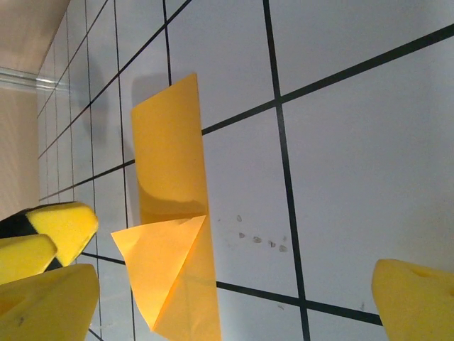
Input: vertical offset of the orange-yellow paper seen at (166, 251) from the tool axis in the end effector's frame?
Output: The gripper should go 3.0 inches down.
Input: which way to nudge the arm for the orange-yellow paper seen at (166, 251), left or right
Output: Pretty sure it's left.
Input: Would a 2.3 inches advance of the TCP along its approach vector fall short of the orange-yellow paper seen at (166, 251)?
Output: Yes.
